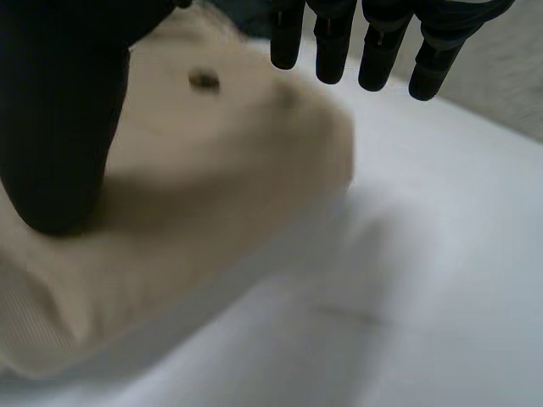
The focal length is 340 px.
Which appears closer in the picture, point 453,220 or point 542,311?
point 542,311

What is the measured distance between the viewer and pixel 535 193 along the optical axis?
325 mm

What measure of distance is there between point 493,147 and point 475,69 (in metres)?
0.18

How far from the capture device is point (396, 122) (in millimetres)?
385

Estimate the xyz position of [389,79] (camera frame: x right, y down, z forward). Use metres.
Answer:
(0.209, -0.211, 0.577)

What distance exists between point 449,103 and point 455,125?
0.12 m

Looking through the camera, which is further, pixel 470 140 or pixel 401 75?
pixel 401 75

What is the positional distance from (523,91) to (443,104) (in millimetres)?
106

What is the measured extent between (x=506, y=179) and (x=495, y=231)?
0.12 meters

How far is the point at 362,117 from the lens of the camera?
1.216ft

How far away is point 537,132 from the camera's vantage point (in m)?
0.49

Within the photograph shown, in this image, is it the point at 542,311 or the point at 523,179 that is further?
the point at 523,179

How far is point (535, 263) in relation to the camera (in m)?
0.23

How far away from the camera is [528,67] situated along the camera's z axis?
0.48 metres

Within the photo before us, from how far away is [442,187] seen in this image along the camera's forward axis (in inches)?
11.03

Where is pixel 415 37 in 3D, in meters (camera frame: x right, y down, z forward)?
(0.250, -0.278, 0.565)

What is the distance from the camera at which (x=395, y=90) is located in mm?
517

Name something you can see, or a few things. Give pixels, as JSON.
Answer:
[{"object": "white table", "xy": [407, 281]}, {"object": "tan garment", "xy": [213, 170]}]
